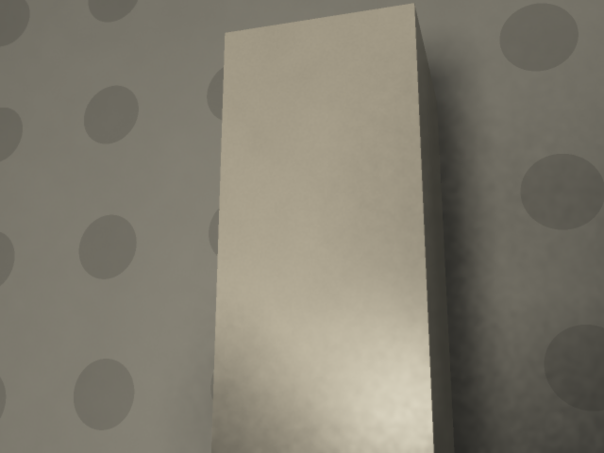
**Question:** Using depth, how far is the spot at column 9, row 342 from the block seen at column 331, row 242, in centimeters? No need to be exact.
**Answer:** Roughly 17 centimeters.

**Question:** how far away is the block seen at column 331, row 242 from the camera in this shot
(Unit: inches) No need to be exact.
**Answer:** Maybe 7 inches.

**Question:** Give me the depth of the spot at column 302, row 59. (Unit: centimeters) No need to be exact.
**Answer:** Its depth is about 18 centimeters.

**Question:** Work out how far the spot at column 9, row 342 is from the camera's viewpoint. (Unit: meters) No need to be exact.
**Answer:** 0.27 meters or so.

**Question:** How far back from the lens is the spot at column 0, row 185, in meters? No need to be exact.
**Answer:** Approximately 0.29 meters.

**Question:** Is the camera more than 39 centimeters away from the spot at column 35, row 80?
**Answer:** no

